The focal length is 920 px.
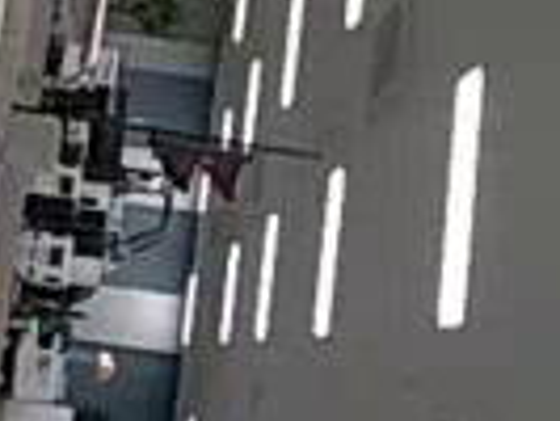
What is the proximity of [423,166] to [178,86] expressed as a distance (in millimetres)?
7616

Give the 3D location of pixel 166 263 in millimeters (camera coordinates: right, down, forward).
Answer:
(-1702, 779, 13529)

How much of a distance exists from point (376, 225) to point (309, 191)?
2109 mm

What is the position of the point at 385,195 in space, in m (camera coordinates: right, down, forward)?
(0.623, -0.091, 6.115)

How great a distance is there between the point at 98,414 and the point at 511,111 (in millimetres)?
9622

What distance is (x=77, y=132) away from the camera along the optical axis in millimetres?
9340

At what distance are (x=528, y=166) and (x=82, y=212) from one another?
260.86 inches

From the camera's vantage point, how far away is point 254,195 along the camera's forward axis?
34.153ft

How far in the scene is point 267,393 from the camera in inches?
341.21

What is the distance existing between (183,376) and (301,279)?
5671mm

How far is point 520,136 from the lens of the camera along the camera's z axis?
169.91 inches

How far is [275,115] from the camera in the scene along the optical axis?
9971mm

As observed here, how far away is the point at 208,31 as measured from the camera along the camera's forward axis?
1260.5 centimetres

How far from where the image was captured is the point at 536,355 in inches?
151.62

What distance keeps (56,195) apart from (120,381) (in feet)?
14.854

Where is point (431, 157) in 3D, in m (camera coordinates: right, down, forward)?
(0.790, -0.288, 5.374)

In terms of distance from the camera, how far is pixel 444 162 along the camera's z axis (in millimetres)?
5179

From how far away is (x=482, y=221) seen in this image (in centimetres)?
455.5
